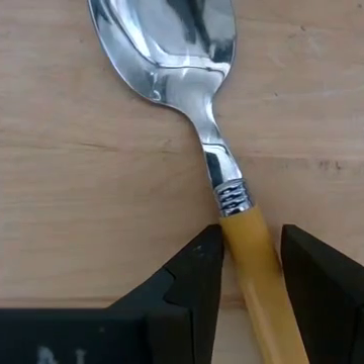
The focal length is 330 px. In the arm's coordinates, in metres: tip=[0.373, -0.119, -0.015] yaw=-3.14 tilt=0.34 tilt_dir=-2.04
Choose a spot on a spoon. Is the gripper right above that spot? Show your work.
Spoon: pixel (193, 70)
Where the gripper would land: (247, 242)
Error right in the image ≈ -0.018 m
Error up in the image ≈ 0.053 m
Image right, in the arm's axes = (cos(yaw), sin(yaw)) = (cos(-3.14), sin(-3.14)) = (-1.000, -0.002)
Image up, in the arm's axes = (-sin(yaw), cos(yaw)) = (0.002, -1.000)
Move = error right × image right + error up × image up = -0.018 × (-1.000, -0.002) + 0.053 × (0.002, -1.000) = (0.018, -0.053) m
Goal = tip + move = (0.373, -0.119) + (0.018, -0.053) = (0.391, -0.172) m
Distance to move = √(0.018² + (-0.053)²) = 0.056 m
Lined up (within 0.02 m)? 0.056 ≥ 0.02, so no
